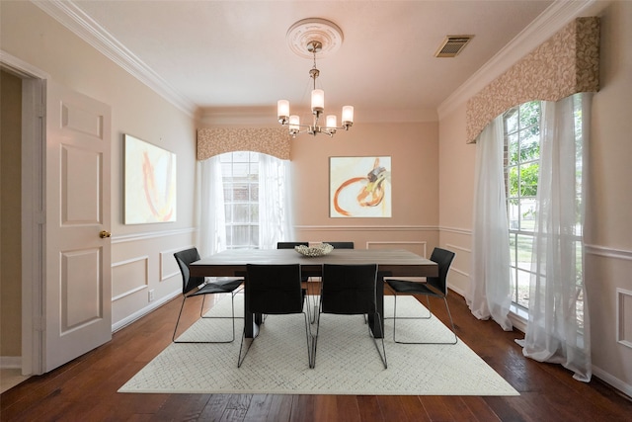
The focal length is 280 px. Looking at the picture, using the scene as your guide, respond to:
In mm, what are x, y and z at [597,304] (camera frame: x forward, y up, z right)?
(2041, -678, 2038)

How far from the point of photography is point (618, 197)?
1.91 meters

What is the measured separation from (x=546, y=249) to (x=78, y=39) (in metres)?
4.33

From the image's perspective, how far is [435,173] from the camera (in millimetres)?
4699

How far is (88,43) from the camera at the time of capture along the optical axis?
8.36 feet

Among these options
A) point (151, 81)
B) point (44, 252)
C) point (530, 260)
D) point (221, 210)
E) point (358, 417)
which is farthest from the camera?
point (221, 210)

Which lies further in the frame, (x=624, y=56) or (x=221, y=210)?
(x=221, y=210)

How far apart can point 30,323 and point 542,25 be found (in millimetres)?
4753

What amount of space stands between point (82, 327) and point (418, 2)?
3.79 m

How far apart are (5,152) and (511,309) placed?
4785mm

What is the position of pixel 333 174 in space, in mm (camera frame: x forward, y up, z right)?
(4754, 615, 291)

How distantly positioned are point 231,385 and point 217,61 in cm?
313

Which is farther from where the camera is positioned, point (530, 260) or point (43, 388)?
point (530, 260)

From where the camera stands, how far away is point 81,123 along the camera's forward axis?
2.35 metres

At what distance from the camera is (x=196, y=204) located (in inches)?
183

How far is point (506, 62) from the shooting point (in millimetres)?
2943

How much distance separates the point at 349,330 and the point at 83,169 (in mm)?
2802

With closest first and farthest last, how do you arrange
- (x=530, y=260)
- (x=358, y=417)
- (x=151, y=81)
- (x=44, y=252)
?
(x=358, y=417) → (x=44, y=252) → (x=530, y=260) → (x=151, y=81)

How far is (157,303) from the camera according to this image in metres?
3.56

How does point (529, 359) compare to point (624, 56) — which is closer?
point (624, 56)

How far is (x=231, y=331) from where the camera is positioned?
285 centimetres

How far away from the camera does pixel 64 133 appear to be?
7.27 feet

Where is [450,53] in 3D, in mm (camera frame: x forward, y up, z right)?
(2941, 1636, 1405)
